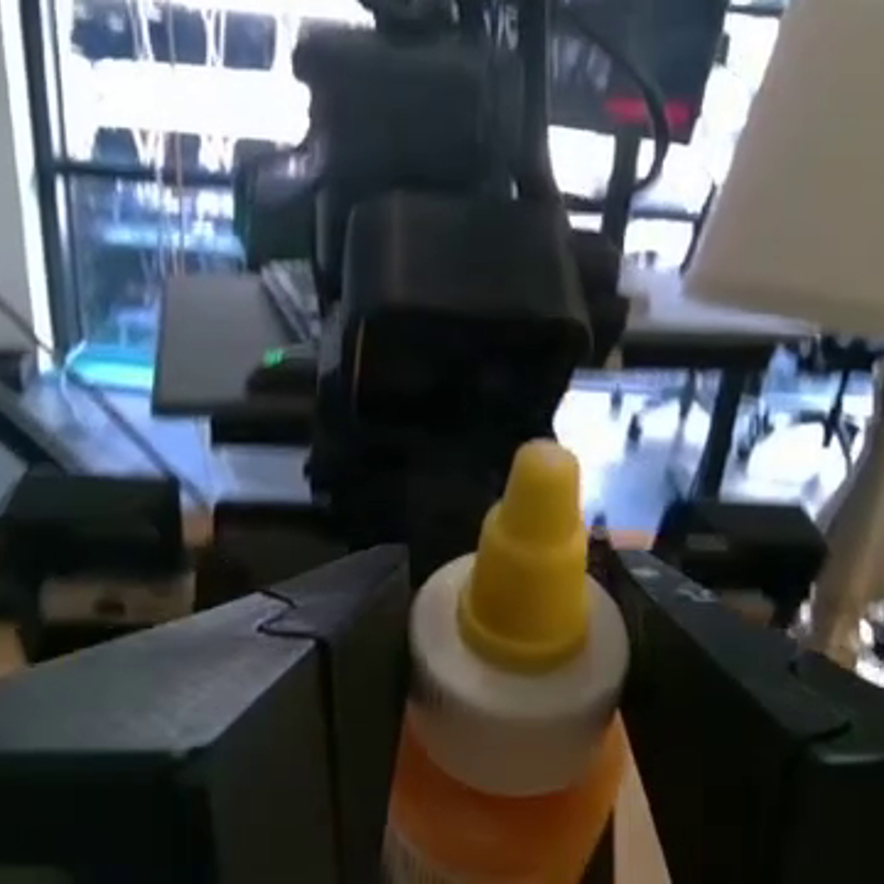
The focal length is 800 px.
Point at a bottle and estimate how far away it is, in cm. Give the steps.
Pixel: (511, 740)
Endpoints: (414, 655), (621, 678)
Apparent size = √((621 - 414)² + (678 - 655)²) = 208 px
Actual size ≈ 2.4 cm
Distance = focal length × actual size / apparent size = 800 × 2.4 / 208 = 9.2 cm
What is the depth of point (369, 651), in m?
0.080
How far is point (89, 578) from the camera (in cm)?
17.1
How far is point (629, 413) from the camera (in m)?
3.506
